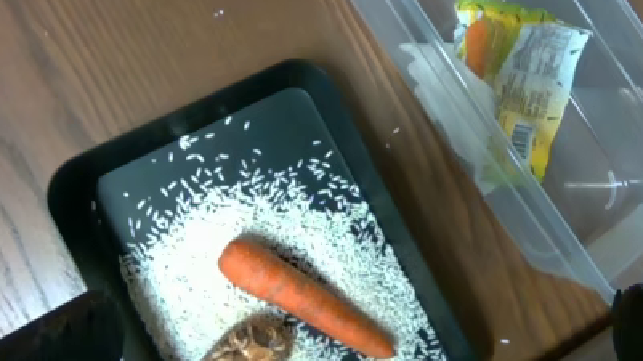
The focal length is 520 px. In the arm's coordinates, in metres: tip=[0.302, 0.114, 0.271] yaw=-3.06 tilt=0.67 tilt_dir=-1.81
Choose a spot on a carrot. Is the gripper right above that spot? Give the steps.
Carrot: at (254, 267)
Spot straight below the gripper: (268, 245)
Gap right in the picture ~ -0.010 m
Gap up in the picture ~ -0.013 m
Picture right, in the arm's axes = (cos(yaw), sin(yaw)) = (cos(-3.06), sin(-3.06)) = (-0.997, -0.082)
Picture up, in the arm's axes = (-sin(yaw), cos(yaw)) = (0.082, -0.997)
Move = gap right * picture right + gap up * picture up = -0.010 * (-0.997, -0.082) + (-0.013) * (0.082, -0.997) = (0.009, 0.014) m
Goal = tip + move = (0.302, 0.114) + (0.009, 0.014) = (0.311, 0.128) m
Length of the move = sqrt(0.009**2 + 0.014**2) = 0.017 m
Lined up (within 0.02 m)? 0.017 < 0.02, so yes
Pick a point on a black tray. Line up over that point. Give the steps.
Black tray: at (97, 235)
Spot straight below the gripper: (268, 245)
Gap right in the picture ~ -0.111 m
Gap up in the picture ~ 0.006 m
Picture right, in the arm's axes = (cos(yaw), sin(yaw)) = (cos(-3.06), sin(-3.06)) = (-0.997, -0.082)
Picture up, in the arm's axes = (-sin(yaw), cos(yaw)) = (0.082, -0.997)
Move = gap right * picture right + gap up * picture up = -0.111 * (-0.997, -0.082) + 0.006 * (0.082, -0.997) = (0.111, 0.003) m
Goal = tip + move = (0.302, 0.114) + (0.111, 0.003) = (0.413, 0.117) m
Length of the move = sqrt(0.111**2 + 0.003**2) = 0.111 m
Lined up to begin with (within 0.02 m)? 0.111 >= 0.02, so no
